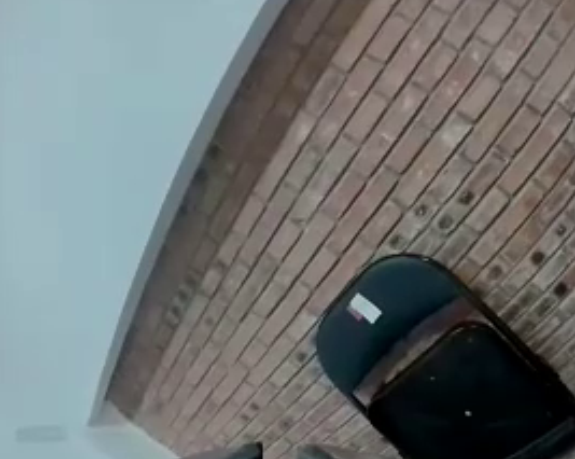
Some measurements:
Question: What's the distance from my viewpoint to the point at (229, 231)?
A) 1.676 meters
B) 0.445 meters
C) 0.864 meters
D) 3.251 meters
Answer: C

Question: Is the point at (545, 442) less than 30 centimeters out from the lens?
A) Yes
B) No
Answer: B

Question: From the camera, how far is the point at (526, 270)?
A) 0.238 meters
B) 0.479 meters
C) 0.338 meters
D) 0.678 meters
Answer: D

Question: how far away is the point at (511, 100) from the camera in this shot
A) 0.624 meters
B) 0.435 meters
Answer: A

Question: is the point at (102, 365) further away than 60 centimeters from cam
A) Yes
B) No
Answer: A

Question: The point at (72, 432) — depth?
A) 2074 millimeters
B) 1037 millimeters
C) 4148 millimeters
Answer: B

